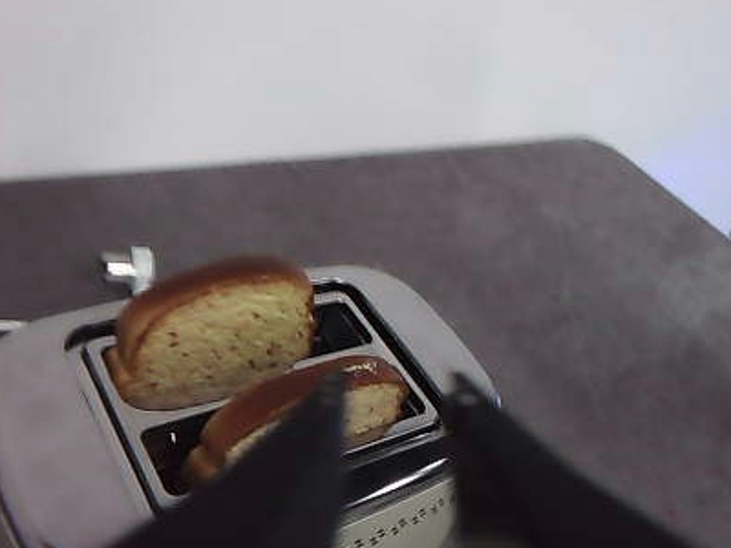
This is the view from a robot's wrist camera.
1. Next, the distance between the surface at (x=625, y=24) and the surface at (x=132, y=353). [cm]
Straight line: 94.6 cm.
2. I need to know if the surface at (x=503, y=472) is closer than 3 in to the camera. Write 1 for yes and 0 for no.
0
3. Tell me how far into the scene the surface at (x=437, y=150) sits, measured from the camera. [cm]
It's about 107.1 cm away.
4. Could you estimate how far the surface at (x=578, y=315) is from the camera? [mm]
Close to 867 mm.
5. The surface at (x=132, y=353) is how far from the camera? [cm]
39.8 cm from the camera.
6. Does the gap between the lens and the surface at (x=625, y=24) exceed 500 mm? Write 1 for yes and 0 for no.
1
